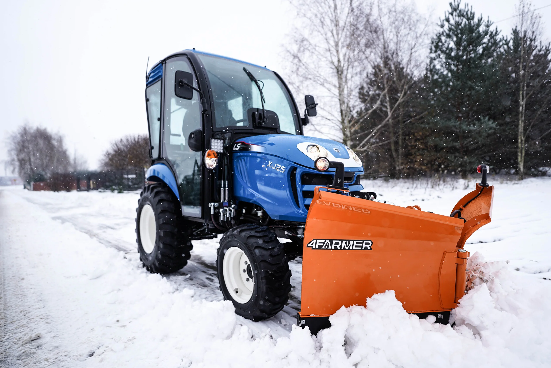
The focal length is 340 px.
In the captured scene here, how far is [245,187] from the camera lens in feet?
9.80

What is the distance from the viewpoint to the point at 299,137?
2.97m

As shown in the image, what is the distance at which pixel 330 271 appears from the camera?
2.12 meters

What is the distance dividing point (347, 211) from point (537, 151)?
18139mm

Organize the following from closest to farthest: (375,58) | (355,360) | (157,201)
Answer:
(355,360), (157,201), (375,58)

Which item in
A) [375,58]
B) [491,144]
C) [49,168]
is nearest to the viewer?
[375,58]

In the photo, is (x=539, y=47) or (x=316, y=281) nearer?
(x=316, y=281)

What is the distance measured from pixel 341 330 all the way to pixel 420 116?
50.7 feet

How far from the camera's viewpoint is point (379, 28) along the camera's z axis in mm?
12579

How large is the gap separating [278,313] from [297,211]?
0.89 meters

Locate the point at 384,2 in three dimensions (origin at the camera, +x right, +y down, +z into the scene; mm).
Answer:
(4183, -6900, 12613)

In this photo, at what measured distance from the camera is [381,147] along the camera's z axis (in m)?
17.2

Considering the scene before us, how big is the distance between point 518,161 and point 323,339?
635 inches

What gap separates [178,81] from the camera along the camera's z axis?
3.00 meters

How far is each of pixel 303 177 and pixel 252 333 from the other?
1235 mm

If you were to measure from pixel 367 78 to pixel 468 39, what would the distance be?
5694 millimetres

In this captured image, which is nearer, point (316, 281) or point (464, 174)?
point (316, 281)

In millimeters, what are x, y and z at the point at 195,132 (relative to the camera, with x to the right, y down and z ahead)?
(-751, -486, 3237)

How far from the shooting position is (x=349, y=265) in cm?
213

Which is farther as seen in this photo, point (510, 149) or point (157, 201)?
point (510, 149)

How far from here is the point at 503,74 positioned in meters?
15.1

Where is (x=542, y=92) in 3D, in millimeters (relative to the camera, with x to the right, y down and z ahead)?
(12380, -4235, 14999)

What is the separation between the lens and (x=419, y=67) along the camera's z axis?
13.2 meters
